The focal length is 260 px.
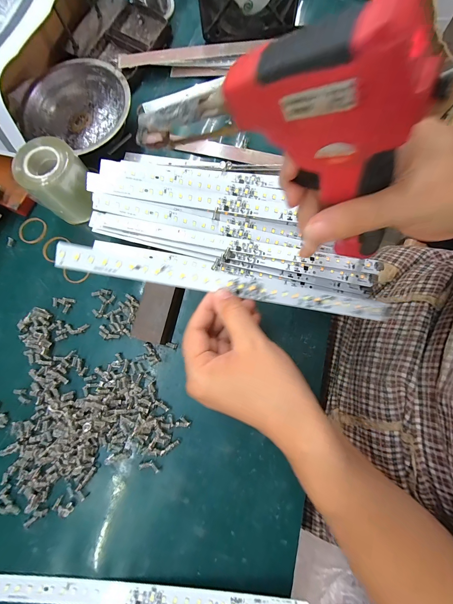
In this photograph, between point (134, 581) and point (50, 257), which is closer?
point (134, 581)

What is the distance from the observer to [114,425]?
25.1cm

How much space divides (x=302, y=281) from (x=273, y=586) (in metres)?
0.272

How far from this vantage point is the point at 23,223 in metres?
0.302

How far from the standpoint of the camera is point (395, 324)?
290 mm

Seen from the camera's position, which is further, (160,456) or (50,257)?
(50,257)

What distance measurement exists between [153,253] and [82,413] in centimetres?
17.2

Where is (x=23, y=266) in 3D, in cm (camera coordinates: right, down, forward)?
(-23.5, -4.1, 29.7)

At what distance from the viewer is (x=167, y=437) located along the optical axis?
0.812 ft

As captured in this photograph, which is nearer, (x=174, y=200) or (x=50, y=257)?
(x=174, y=200)

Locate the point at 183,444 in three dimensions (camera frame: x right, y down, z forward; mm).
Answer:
(-42, 138, 250)

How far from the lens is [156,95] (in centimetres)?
33.5

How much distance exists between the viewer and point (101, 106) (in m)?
0.327

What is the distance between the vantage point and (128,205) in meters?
0.266

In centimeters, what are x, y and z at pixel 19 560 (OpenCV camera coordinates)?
(-18.8, 23.5, 23.5)

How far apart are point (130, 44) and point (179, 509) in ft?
1.790

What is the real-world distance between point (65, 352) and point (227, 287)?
0.189 meters

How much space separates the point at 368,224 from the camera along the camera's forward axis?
14.9cm

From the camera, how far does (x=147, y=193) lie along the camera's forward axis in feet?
0.867

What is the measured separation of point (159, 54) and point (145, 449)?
466 mm

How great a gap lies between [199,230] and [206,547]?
0.977ft
